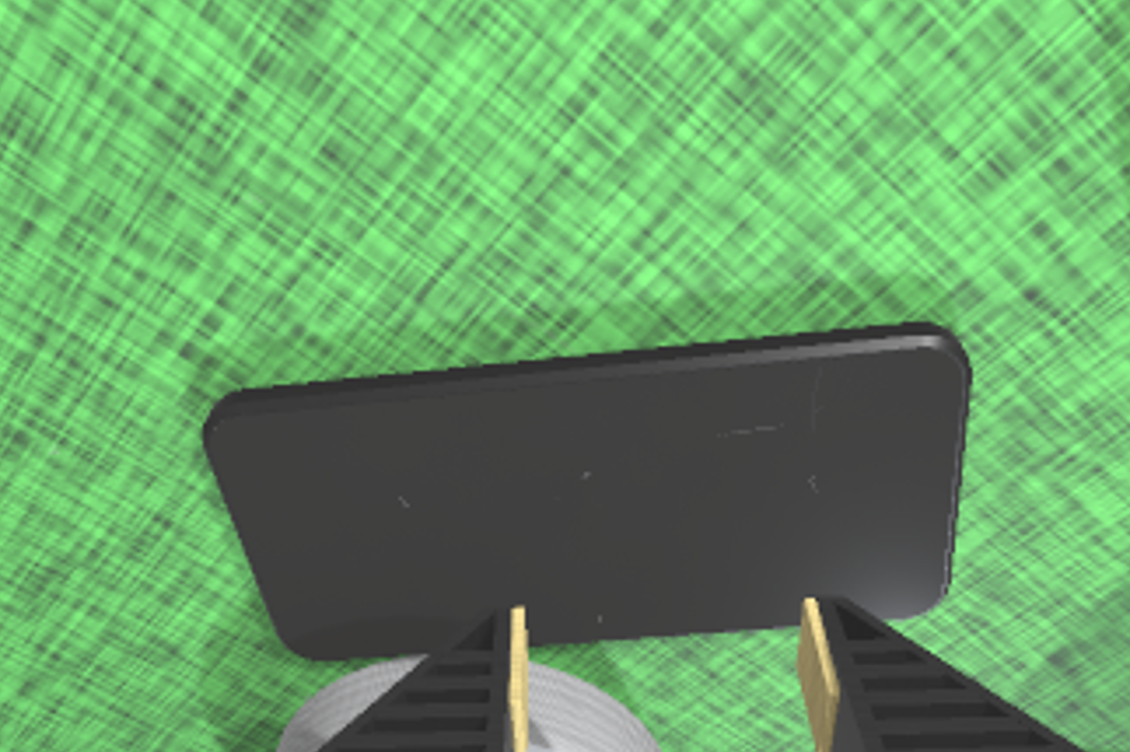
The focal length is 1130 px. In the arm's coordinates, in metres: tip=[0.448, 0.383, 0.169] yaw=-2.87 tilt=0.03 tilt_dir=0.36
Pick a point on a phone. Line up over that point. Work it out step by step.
Phone: pixel (603, 491)
Where the gripper would land: (642, 335)
Offset right in the image ≈ -0.008 m
Offset up in the image ≈ -0.030 m
Image right, in the arm's axes = (cos(yaw), sin(yaw)) = (cos(-2.87), sin(-2.87)) = (-0.963, -0.268)
Image up, in the arm's axes = (-sin(yaw), cos(yaw)) = (0.268, -0.963)
Move = offset right × image right + offset up × image up = -0.008 × (-0.963, -0.268) + (-0.030) × (0.268, -0.963) = (0.000, 0.031) m
Target = tip + move = (0.448, 0.383) + (0.000, 0.031) = (0.448, 0.414) m
Distance to move = √(0.000² + 0.031²) = 0.031 m
Lined up before the move (within 0.02 m)? 0.031 ≥ 0.02, so no
